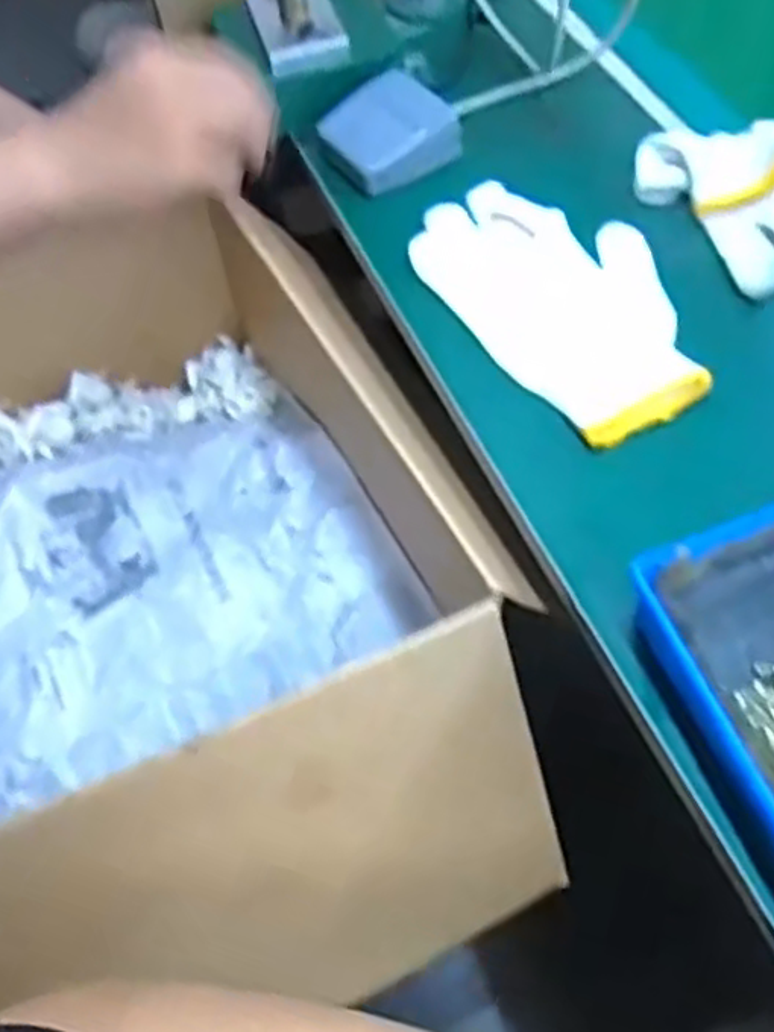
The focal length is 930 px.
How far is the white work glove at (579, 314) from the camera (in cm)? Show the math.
Edge pixels: (470, 189), (674, 417)
Physical size ~ 19.6 cm
Size in pixels = sqrt((674 - 470)**2 + (417 - 189)**2) = 306 px
Depth = focal length * physical size / size in pixels = 930 * 19.6 / 306 = 59.6 cm
